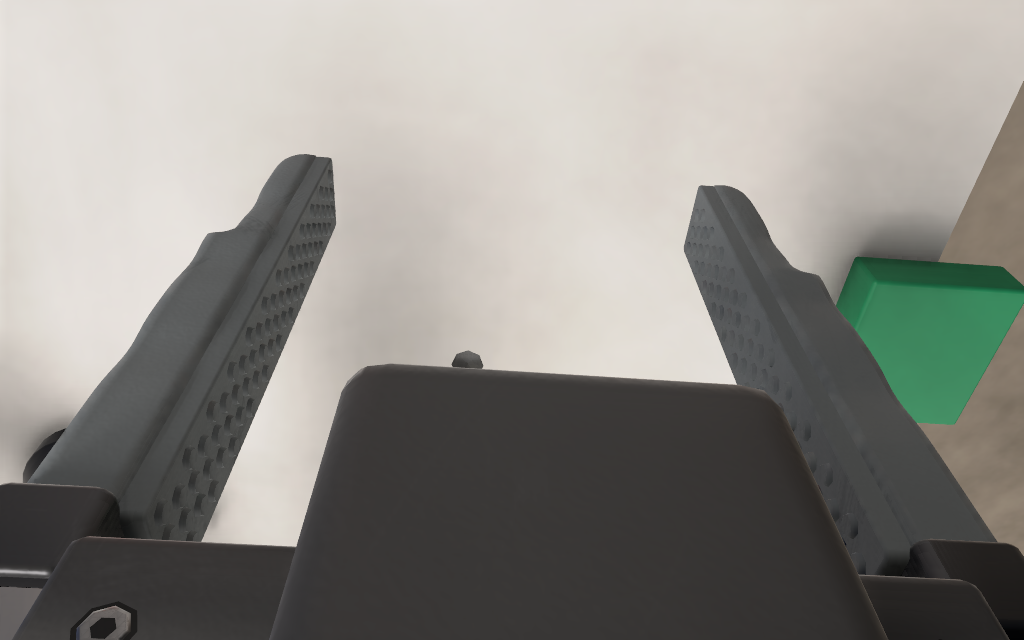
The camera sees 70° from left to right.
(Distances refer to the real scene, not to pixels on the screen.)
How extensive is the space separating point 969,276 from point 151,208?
0.411m

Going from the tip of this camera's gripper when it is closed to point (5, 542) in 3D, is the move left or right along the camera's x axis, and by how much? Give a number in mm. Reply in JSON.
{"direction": "left", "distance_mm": 49}

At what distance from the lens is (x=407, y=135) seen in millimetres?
341

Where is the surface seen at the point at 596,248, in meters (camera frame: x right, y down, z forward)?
(0.043, -0.037, 0.375)

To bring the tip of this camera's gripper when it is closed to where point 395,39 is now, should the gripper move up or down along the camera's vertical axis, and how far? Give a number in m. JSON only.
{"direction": "up", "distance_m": 0.095}

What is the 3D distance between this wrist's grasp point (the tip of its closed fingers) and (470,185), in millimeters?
193

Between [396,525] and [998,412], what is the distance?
5.771 ft

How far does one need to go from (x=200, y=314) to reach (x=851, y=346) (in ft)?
0.324

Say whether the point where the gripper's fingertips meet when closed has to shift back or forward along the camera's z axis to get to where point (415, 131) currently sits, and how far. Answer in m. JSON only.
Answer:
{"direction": "forward", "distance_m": 0.173}

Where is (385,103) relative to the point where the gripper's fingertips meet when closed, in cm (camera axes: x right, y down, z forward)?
(-5.8, -7.2, 16.5)

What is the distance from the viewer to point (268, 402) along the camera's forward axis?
1.422 ft

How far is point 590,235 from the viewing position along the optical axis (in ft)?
1.216

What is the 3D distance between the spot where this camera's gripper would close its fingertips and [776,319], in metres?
0.069

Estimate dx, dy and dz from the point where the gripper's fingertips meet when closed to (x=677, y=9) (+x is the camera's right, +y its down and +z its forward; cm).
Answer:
(7.0, -10.5, 14.3)

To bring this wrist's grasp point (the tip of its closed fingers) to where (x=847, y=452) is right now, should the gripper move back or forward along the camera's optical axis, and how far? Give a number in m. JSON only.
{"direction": "back", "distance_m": 0.072}

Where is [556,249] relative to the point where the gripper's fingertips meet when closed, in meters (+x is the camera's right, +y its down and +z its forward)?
(0.022, -0.010, 0.209)

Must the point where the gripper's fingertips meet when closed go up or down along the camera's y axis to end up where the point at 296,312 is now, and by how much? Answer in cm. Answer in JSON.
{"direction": "down", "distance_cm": 2.5}

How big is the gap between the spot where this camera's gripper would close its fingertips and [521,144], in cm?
18.5

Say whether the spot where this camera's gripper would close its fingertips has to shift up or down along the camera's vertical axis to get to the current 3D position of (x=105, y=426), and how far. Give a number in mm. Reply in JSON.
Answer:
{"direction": "down", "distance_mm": 39}

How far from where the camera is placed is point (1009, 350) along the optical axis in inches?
54.76
